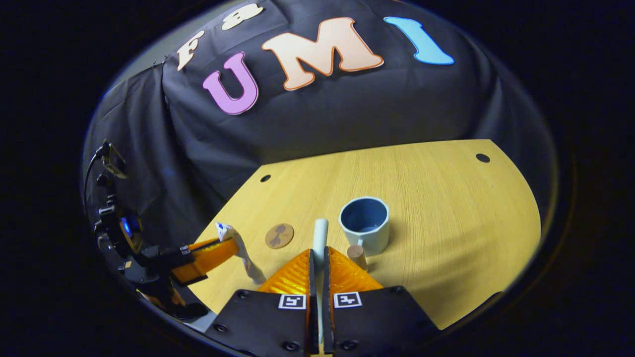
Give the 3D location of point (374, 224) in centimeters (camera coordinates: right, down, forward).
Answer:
(10.7, 9.1, 27.8)

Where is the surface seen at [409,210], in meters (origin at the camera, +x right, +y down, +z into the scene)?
(0.195, 0.068, 0.294)

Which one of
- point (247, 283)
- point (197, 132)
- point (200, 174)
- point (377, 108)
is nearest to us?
point (247, 283)

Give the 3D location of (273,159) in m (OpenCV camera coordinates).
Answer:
(-0.207, -0.120, 0.709)

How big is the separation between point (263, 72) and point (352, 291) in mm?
689

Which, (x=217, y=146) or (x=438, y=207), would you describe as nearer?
(x=438, y=207)

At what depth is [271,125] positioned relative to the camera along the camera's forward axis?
591mm

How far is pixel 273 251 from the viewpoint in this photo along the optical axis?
13.00 inches

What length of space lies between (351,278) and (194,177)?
1027 millimetres

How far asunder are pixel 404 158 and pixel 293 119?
432 mm

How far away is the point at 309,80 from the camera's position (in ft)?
1.420

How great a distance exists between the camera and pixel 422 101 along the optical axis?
0.374 meters

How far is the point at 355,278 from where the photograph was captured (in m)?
0.086

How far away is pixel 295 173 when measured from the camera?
0.612 meters

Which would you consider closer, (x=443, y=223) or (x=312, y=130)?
(x=443, y=223)

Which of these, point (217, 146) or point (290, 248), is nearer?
point (290, 248)

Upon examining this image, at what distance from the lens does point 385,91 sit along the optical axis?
0.400 metres

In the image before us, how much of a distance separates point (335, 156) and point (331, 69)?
377mm

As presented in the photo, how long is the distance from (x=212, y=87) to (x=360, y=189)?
720mm

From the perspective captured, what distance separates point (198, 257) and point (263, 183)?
19.90 inches

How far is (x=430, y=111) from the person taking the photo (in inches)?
15.27

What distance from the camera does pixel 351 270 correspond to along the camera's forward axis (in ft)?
0.316

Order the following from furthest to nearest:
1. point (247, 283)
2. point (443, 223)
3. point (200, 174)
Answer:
point (200, 174)
point (247, 283)
point (443, 223)
